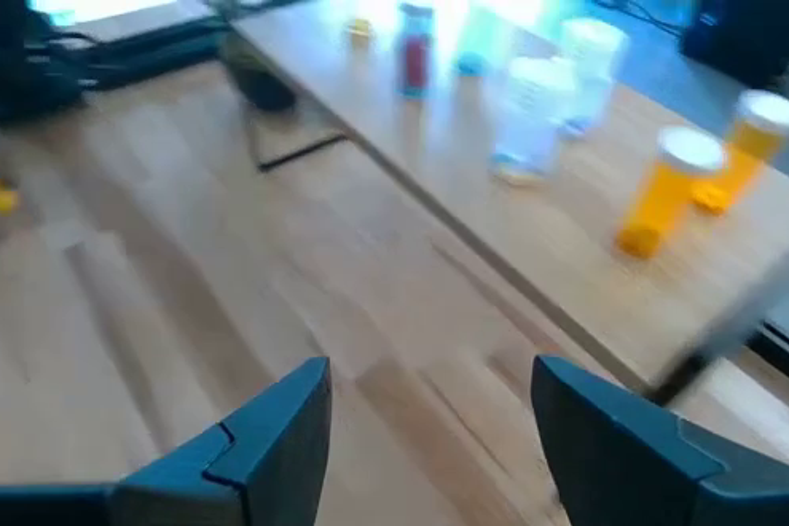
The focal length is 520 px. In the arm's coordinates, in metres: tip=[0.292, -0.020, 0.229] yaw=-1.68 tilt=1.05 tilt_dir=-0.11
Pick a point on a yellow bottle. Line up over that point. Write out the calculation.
Yellow bottle: at (690, 152)
Spot straight below the gripper: below the image
Offset right in the image ~ 0.119 m
Offset up in the image ~ 0.133 m
Image right, in the arm's axes = (cos(yaw), sin(yaw)) = (cos(-1.68), sin(-1.68)) = (-0.109, -0.994)
Image up, in the arm's axes = (-sin(yaw), cos(yaw)) = (0.994, -0.109)
Move = offset right * image right + offset up * image up = 0.119 * (-0.109, -0.994) + 0.133 * (0.994, -0.109) = (0.119, -0.133) m
Target = tip + move = (0.292, -0.020) + (0.119, -0.133) = (0.411, -0.153) m
Distance to move = sqrt(0.119**2 + (-0.133)**2) = 0.178 m
Already lined up (within 0.02 m)? 0.178 >= 0.02, so no
